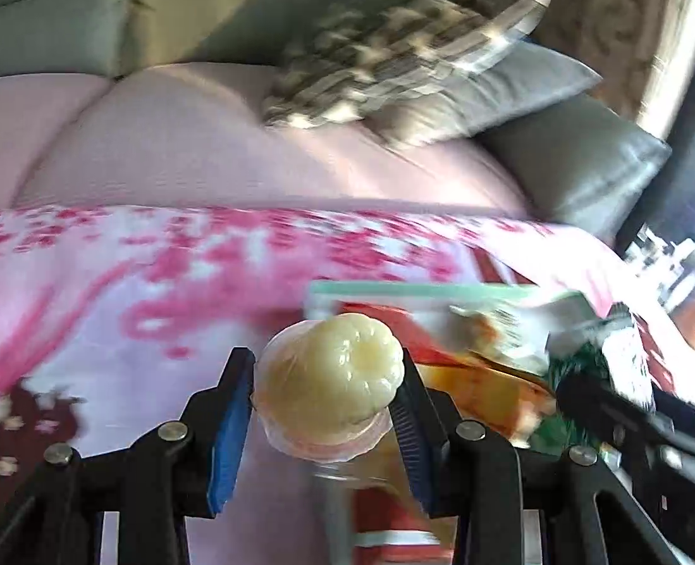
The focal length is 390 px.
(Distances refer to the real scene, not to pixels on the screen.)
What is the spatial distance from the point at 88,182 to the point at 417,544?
0.47m

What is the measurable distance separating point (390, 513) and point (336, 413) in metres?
0.14

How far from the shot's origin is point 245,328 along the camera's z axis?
0.922 ft

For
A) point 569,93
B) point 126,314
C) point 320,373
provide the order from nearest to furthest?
point 320,373 → point 126,314 → point 569,93

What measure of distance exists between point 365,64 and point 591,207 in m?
0.42

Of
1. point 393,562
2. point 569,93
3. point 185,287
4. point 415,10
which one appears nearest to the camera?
point 393,562

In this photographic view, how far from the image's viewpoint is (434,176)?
51.2 centimetres

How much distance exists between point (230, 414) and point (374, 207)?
1.268ft

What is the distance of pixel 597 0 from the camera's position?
2.004 feet

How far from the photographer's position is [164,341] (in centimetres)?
25.5

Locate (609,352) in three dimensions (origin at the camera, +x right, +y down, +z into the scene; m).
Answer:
(0.100, 0.028, 0.122)

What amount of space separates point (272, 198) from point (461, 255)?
21.4cm

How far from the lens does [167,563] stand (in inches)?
1.64

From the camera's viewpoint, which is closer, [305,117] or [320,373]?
[320,373]

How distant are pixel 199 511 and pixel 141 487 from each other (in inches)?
0.53

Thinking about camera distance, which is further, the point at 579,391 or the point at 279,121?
the point at 279,121

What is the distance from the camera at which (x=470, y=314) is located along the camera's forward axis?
0.33 meters

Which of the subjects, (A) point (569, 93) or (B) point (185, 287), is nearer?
(B) point (185, 287)

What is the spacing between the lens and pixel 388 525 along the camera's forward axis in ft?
0.59

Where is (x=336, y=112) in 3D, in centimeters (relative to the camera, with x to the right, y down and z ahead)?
(-1.2, -23.2, 49.6)

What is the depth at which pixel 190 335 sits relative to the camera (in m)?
0.26

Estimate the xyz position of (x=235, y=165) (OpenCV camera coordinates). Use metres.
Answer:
(-0.131, -0.137, 0.429)

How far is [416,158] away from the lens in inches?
20.58
